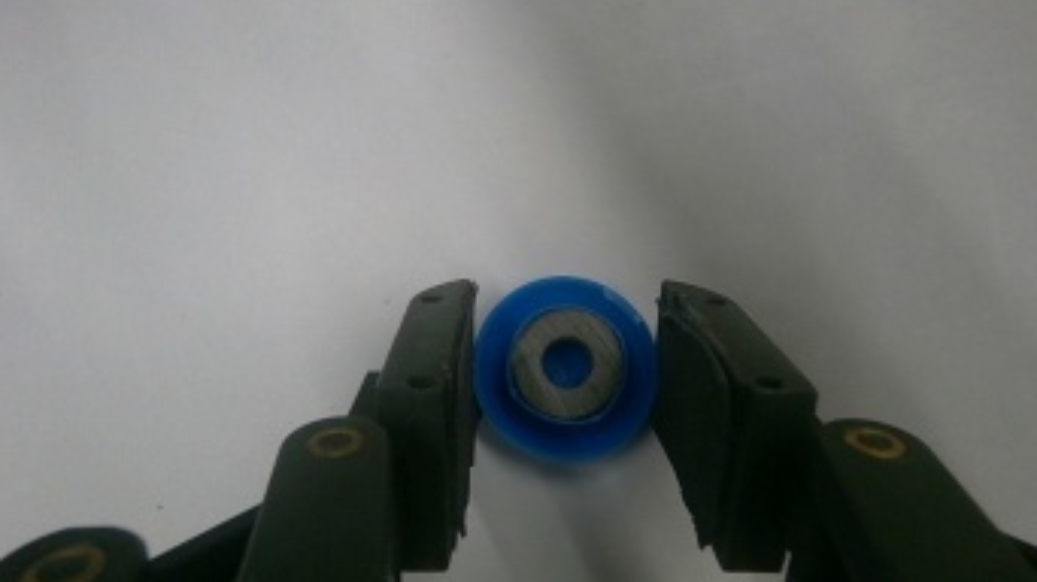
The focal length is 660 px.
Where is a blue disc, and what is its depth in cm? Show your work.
Position in the image: (574, 428)
Endpoints: (565, 277), (565, 462)
Apparent size = 462 − 277 = 185 px
Physical size ≈ 2.6 cm
Depth = focal length × physical size / apparent size = 660 × 2.6 / 185 = 9.3 cm
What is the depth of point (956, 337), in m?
0.113
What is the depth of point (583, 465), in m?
0.103
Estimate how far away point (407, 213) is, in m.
0.119
